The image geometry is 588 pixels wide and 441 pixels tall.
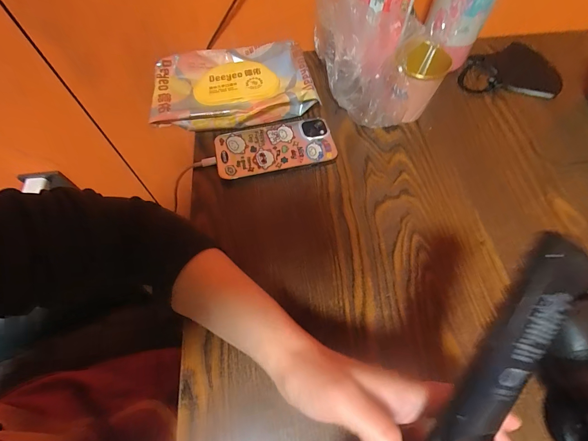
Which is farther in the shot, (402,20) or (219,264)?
(402,20)

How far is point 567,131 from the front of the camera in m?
0.39

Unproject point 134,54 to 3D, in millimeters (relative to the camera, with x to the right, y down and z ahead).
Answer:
(-248, -258, 460)

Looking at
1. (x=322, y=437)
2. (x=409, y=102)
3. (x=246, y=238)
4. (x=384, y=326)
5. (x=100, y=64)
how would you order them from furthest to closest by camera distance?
(x=100, y=64), (x=409, y=102), (x=246, y=238), (x=384, y=326), (x=322, y=437)

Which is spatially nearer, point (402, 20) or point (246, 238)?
point (246, 238)

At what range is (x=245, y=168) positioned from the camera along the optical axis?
359mm

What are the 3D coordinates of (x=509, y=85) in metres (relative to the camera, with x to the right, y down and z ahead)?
(0.308, -0.194, 0.423)

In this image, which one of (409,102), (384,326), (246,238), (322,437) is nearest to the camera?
(322,437)

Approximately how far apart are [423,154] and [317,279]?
0.716 ft

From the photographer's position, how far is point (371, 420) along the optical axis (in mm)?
148

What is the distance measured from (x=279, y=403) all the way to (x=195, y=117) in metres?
0.33

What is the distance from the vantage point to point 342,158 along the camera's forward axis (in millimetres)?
376

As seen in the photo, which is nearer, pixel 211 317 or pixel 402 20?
pixel 211 317

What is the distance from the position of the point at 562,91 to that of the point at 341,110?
0.31 m

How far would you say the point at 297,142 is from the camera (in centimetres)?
37.4

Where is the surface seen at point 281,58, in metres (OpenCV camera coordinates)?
(-0.018, -0.224, 0.409)

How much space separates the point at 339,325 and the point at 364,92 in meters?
0.31

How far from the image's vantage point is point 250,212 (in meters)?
0.34

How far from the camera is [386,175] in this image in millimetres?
363

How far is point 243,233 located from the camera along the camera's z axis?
13.01 inches

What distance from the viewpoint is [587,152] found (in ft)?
1.20

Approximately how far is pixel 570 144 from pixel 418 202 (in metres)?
0.22

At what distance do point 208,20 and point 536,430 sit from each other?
55.7 cm
